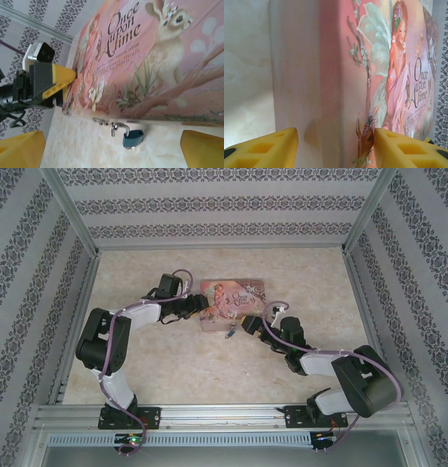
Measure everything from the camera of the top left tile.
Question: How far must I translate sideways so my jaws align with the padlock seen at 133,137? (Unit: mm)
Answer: 25 mm to the right

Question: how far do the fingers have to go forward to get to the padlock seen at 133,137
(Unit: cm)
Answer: 5.1 cm

